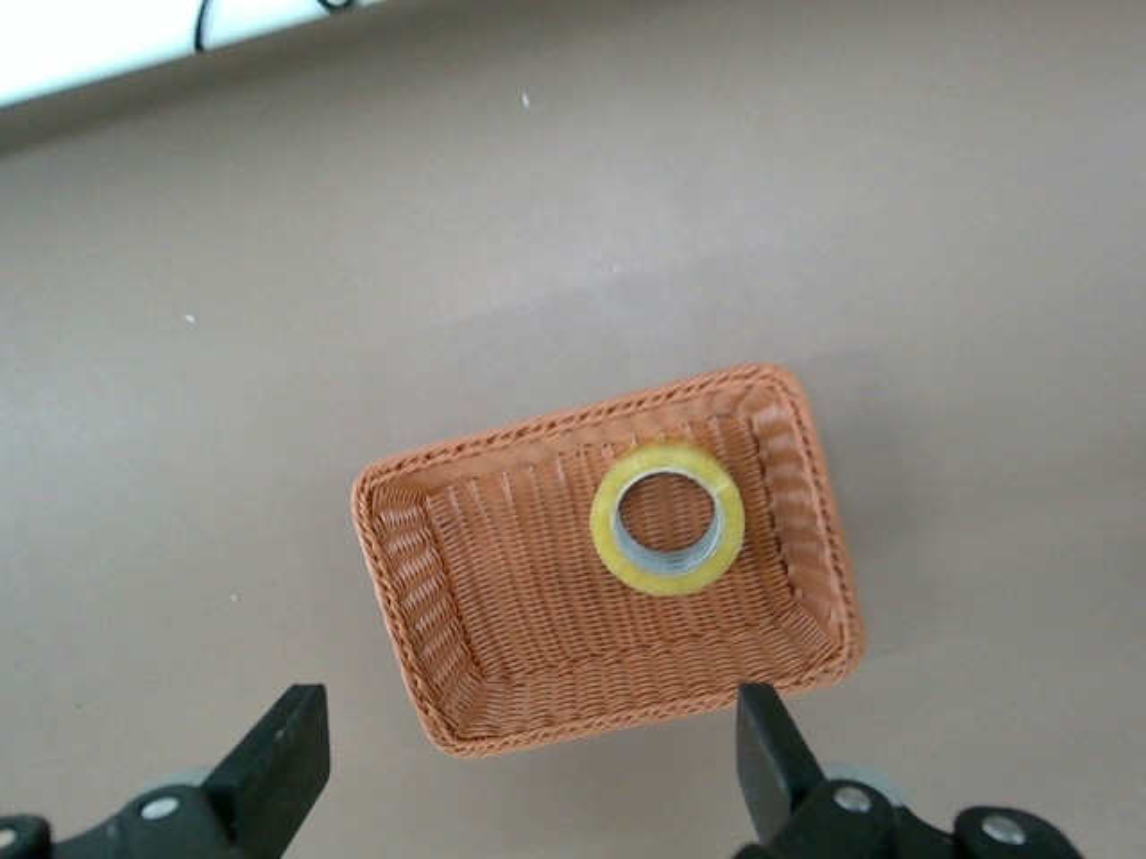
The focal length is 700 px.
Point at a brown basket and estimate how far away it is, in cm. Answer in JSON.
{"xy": [527, 648], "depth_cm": 58.6}
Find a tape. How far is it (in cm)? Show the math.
Position in the image: (663, 573)
Edge pixels: (591, 518), (744, 518)
Size in pixels = 744 - 591 = 153 px
Real size ~ 11.0 cm
Distance from the camera = focal length * real size / size in pixels = 700 * 11.0 / 153 = 50.3 cm
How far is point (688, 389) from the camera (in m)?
0.492
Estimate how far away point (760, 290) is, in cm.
53.8
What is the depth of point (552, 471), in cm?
56.3
